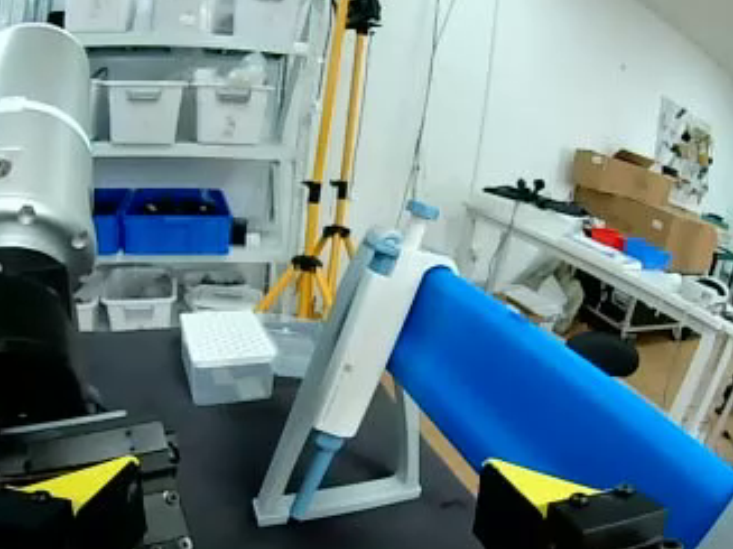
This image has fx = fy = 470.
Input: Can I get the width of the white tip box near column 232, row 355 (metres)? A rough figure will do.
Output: I'd estimate 0.11 m.
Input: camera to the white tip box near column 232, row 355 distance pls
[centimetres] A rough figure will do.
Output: About 55 cm from the camera.
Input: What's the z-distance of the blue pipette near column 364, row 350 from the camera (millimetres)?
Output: It's about 262 mm away.
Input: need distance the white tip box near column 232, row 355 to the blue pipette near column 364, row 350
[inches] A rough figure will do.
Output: Best guess: 13 in.
